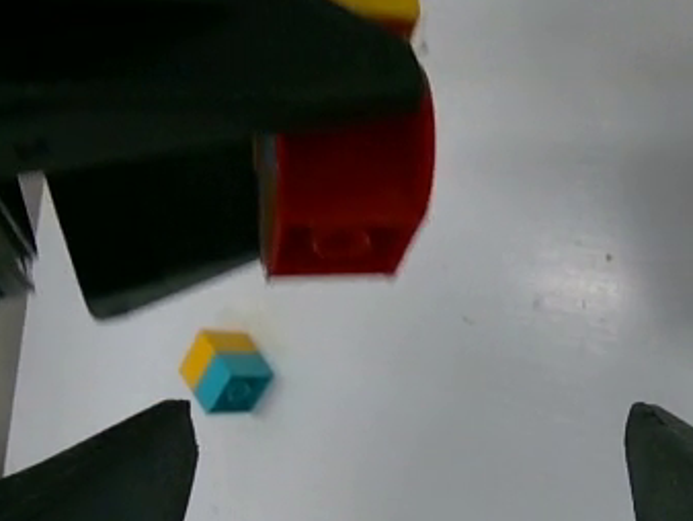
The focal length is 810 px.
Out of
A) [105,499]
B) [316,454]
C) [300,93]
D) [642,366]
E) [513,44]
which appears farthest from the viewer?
[316,454]

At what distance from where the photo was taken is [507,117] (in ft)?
1.236

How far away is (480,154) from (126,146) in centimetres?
26.4

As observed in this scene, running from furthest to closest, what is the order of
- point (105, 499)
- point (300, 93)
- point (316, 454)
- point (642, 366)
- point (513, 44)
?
1. point (316, 454)
2. point (513, 44)
3. point (642, 366)
4. point (300, 93)
5. point (105, 499)

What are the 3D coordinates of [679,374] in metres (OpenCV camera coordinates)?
(0.133, 0.045, 0.306)

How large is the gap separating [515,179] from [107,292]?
216mm

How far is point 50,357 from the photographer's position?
2.130 feet

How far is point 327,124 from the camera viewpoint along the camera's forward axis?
156 mm

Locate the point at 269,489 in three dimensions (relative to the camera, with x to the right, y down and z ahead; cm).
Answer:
(-4.4, 13.2, 46.3)

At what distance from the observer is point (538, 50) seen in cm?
36.9

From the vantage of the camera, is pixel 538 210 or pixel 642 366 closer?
pixel 642 366

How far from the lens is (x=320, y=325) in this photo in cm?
44.8

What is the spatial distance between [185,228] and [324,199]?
6.3cm

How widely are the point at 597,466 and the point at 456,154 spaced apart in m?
0.163

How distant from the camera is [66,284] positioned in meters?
0.640

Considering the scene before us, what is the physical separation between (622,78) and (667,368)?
0.125 m

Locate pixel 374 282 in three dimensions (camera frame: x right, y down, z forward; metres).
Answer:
(0.015, 0.012, 0.424)

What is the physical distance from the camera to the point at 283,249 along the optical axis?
178mm

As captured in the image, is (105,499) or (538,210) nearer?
(105,499)

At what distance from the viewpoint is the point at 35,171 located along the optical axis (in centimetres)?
14.2

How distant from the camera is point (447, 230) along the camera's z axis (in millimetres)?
394

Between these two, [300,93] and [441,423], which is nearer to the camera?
[300,93]

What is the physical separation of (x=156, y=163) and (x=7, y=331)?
565mm
